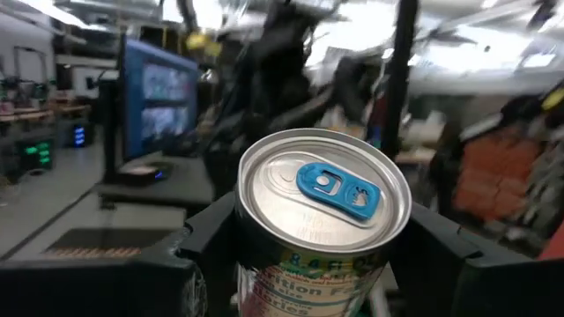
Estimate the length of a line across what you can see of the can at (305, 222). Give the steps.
Physical size ≈ 4.8 cm
Opposite edges: (239, 222), (406, 222)
Size in pixels = 406 - 239 = 167 px
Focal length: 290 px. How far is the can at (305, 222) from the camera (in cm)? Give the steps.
Distance = focal length * physical size / size in pixels = 290 * 4.8 / 167 = 8.3 cm
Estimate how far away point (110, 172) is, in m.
1.099
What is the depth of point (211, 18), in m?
3.971
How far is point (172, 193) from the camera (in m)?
1.077
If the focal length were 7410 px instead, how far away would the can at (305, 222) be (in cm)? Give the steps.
Distance = focal length * physical size / size in pixels = 7410 * 4.8 / 167 = 213.0 cm
